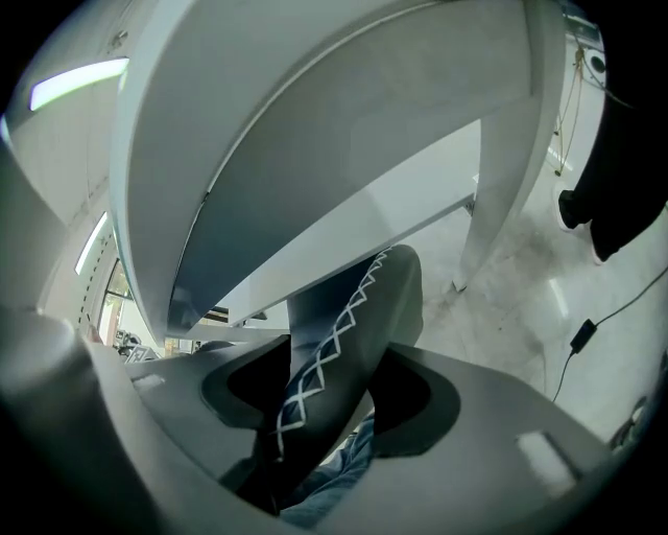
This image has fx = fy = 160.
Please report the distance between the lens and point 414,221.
7.1 inches
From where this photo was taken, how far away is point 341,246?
9.5 inches
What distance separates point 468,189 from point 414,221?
3.0 inches
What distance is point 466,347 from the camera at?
18.2 inches
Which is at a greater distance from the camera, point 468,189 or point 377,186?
point 377,186
